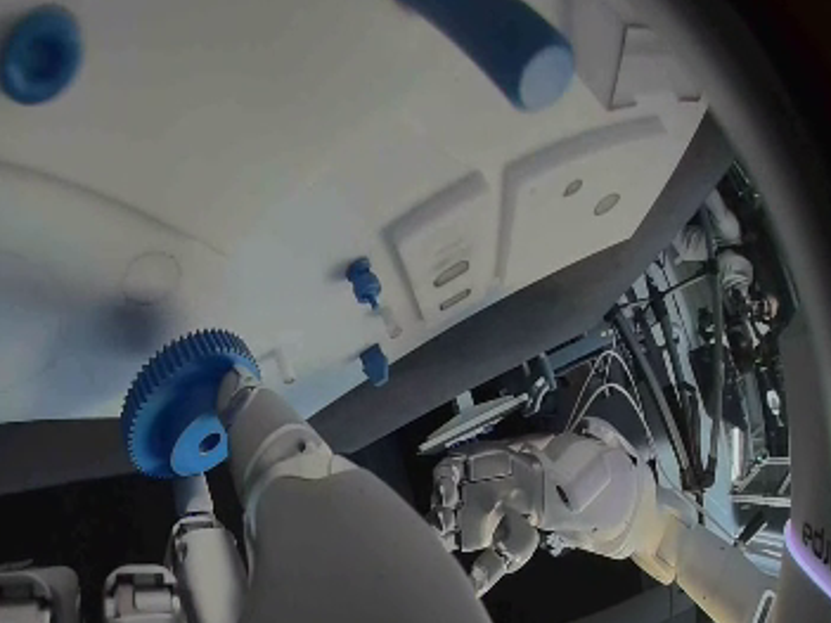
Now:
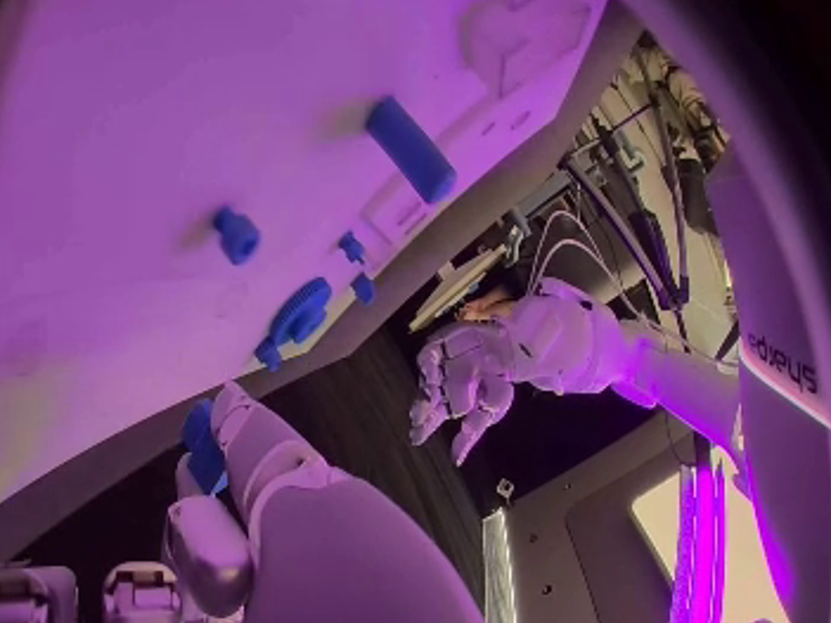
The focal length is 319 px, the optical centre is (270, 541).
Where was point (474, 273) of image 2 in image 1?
[491, 415]
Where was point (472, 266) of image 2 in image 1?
[490, 407]
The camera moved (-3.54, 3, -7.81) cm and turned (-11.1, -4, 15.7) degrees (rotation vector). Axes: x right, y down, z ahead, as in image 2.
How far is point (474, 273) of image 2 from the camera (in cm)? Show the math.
In image 1: (491, 415)
Lens distortion: too large to triangulate
Depth: about 111.7 cm
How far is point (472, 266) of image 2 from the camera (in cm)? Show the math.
In image 1: (490, 407)
Lens distortion: too large to triangulate
Depth: about 110.4 cm
